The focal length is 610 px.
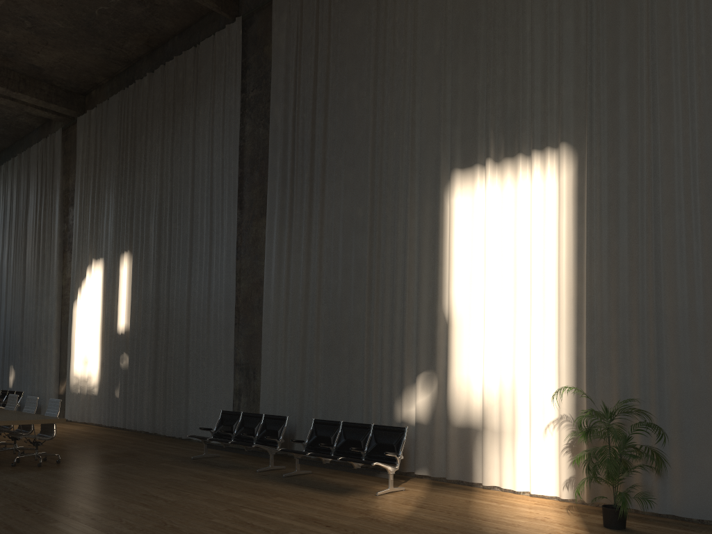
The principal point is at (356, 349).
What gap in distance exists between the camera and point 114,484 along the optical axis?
318 inches

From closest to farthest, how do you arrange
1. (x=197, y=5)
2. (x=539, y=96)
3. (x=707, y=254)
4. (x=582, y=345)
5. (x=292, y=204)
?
(x=707, y=254)
(x=582, y=345)
(x=539, y=96)
(x=292, y=204)
(x=197, y=5)

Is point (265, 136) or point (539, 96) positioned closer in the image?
point (539, 96)

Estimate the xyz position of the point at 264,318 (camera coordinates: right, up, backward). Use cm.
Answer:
(-170, 59, -1137)

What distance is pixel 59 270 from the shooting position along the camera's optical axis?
18.1m

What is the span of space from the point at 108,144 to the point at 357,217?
9.62 meters

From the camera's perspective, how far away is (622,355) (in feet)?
22.9

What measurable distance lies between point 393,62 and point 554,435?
6177 millimetres

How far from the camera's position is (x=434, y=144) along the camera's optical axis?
895 centimetres

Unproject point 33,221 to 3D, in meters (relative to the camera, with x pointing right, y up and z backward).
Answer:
(-10.25, 4.08, -19.43)

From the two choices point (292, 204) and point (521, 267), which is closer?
point (521, 267)

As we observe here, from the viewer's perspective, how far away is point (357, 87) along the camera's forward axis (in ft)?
32.9

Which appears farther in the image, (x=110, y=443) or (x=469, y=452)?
(x=110, y=443)

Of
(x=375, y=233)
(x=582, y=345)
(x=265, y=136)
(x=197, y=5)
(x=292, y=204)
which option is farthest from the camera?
(x=197, y=5)

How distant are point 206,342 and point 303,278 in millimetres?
3096

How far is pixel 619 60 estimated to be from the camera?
7156 millimetres

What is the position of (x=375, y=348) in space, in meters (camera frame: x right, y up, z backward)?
(0.30, 0.01, -9.49)

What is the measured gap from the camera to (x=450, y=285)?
28.1 feet

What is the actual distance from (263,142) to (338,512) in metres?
7.97

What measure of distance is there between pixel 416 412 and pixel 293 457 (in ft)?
9.99

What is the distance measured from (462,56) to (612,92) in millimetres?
2382

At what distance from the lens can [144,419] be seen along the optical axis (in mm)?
14206

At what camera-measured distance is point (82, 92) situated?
17.4m
